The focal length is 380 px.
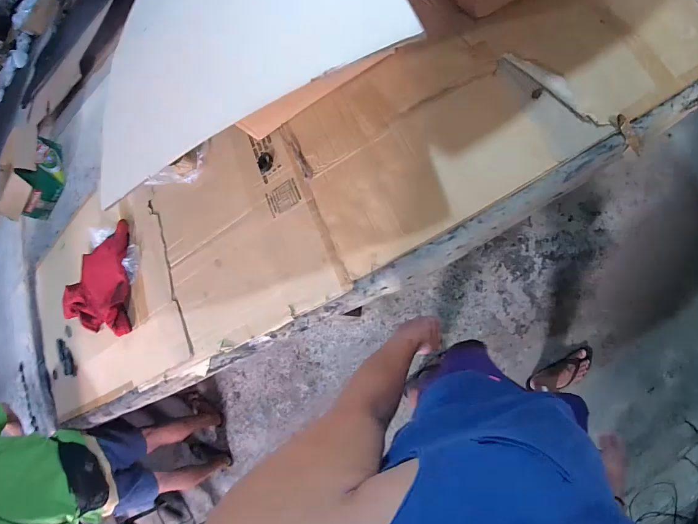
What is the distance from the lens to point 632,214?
104.8 cm

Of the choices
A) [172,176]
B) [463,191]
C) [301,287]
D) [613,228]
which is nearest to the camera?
[463,191]

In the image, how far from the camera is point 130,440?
1.177 metres

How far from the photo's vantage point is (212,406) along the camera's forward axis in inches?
64.82

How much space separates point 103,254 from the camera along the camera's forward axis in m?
0.891

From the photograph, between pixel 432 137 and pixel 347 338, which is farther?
pixel 347 338

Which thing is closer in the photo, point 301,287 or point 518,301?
point 301,287

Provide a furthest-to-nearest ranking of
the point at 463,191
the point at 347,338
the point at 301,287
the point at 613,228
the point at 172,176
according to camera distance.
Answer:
the point at 347,338 > the point at 613,228 > the point at 172,176 > the point at 301,287 > the point at 463,191

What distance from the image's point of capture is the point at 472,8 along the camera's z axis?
59.4 centimetres

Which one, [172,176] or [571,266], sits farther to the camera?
[571,266]

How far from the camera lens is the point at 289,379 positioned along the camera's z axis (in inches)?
59.99

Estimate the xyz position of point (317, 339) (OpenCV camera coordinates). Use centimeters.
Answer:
(-12.8, 31.5, 150.1)

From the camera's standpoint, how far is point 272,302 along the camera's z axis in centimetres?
70.9

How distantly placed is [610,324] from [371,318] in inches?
35.42

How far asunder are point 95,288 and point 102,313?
0.268ft

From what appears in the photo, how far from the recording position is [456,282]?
1.337 metres

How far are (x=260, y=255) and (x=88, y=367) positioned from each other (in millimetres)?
725

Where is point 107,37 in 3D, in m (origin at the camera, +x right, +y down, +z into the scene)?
(-0.988, -0.870, 1.083)

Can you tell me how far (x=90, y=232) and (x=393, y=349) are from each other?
0.974m

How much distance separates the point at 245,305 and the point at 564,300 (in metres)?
1.049

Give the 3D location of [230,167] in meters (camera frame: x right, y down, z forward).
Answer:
(-0.264, -0.206, 0.790)

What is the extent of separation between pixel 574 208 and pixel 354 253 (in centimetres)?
97.5

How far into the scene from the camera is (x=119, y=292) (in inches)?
32.58
